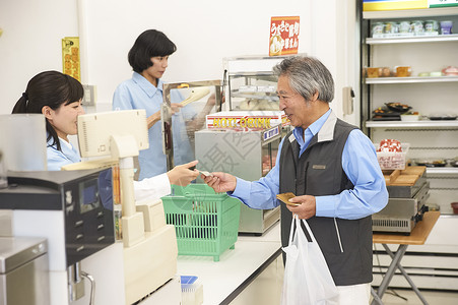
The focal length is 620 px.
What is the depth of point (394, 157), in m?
3.963
